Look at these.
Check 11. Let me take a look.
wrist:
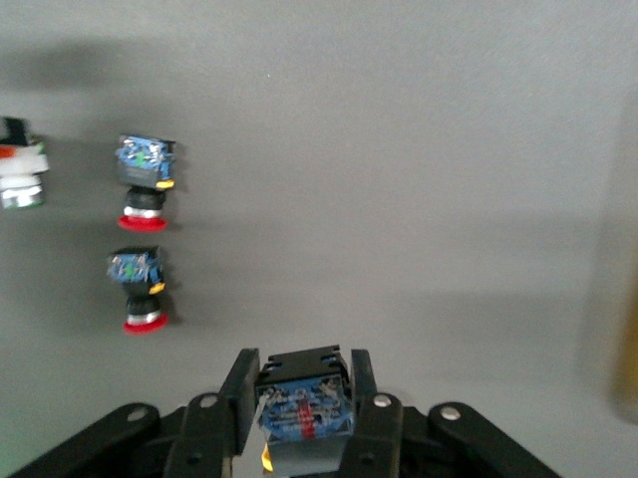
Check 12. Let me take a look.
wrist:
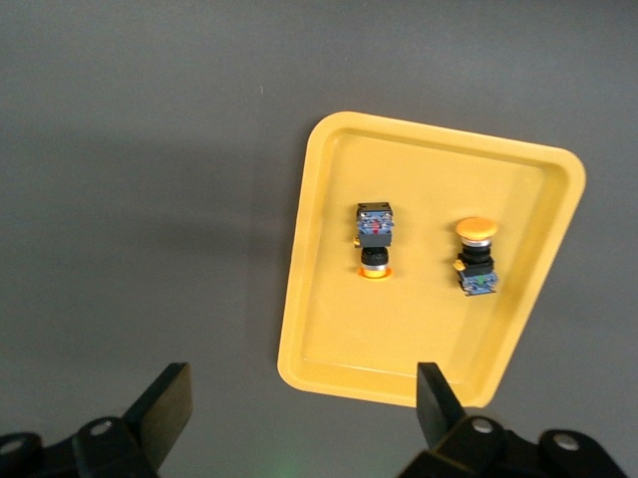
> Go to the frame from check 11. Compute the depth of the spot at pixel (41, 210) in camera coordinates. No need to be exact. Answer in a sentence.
The spot at pixel (41, 210) lies at roughly 36 cm from the camera.
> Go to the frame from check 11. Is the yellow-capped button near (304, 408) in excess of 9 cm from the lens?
Yes.
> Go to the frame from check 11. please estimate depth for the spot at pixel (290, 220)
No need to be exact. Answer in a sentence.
The depth of the spot at pixel (290, 220) is 34 cm.
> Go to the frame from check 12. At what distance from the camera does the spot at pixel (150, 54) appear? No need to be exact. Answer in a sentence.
The spot at pixel (150, 54) has a depth from the camera of 36 cm.
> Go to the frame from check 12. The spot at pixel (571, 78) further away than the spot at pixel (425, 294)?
No.
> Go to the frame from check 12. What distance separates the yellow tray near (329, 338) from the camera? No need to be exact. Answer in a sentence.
The estimated depth of the yellow tray near (329, 338) from the camera is 47 cm.
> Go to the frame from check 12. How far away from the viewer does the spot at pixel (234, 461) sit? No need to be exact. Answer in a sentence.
The distance from the camera to the spot at pixel (234, 461) is 57 cm.
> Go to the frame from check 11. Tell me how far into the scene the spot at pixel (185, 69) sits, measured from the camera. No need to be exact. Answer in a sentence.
The camera sees the spot at pixel (185, 69) at a depth of 31 cm.
